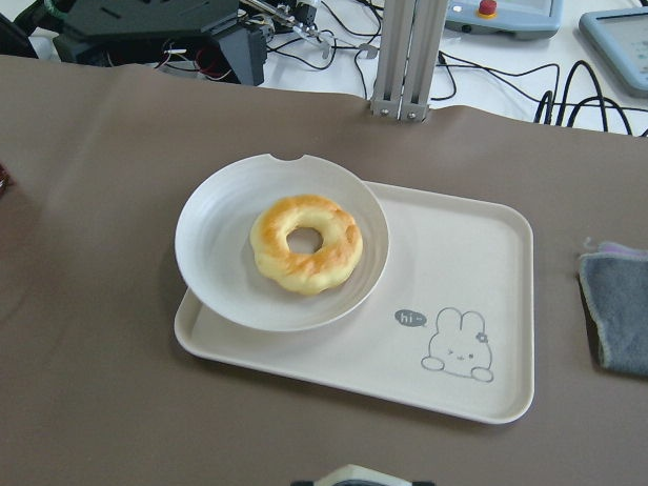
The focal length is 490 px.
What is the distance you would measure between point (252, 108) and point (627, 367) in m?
0.477

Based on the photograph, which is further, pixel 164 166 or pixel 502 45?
pixel 502 45

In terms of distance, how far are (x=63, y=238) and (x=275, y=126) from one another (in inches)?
10.32

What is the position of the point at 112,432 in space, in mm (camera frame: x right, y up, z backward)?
(-168, -150, -383)

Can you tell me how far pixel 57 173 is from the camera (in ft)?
1.784

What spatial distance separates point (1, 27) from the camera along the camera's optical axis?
0.679 metres

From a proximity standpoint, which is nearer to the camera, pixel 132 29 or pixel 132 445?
pixel 132 445

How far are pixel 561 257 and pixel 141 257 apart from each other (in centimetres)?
41.0

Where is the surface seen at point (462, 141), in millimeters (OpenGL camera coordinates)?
(160, 118, -564)

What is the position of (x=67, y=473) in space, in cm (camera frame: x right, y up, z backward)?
(-19.4, -17.5, -36.6)

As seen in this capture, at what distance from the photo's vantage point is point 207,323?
436 millimetres

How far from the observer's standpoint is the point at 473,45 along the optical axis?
848mm

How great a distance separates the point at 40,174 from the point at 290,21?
477mm

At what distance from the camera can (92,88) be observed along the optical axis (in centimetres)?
62.8

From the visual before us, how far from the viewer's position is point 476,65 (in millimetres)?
816

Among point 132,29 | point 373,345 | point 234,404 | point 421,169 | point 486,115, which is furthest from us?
point 132,29

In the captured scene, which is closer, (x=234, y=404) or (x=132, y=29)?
(x=234, y=404)

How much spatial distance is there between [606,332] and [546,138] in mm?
251

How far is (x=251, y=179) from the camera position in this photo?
50.3cm

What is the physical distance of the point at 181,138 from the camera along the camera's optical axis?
1.885 feet

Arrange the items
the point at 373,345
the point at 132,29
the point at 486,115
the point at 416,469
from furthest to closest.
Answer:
1. the point at 132,29
2. the point at 486,115
3. the point at 373,345
4. the point at 416,469

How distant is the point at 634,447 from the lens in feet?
1.228

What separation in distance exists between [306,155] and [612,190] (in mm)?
333
